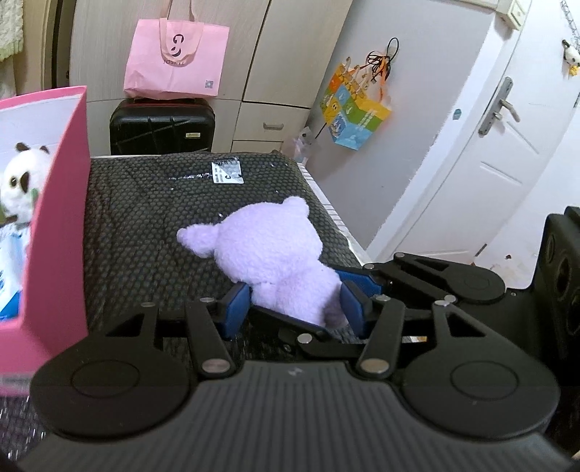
Judging by depth only, is pixel column 179, row 197 nearer to the viewer than pixel column 494, row 96? Answer yes or no. -> yes
Judging by depth only, is pixel column 208, row 41 nearer to the viewer than pixel column 332, row 159? Answer yes or no. -> yes
Judging by depth only, is pixel column 474, row 62 nearer to the viewer than pixel column 233, row 195? Answer yes or no. -> no
Can you tell how far pixel column 391, row 134 is from the camera, in inches? A rough figure will do. -> 31 in
Straight-line distance, pixel column 208, row 41 to pixel column 332, row 159, in inches? A rough figure will do. -> 26 in
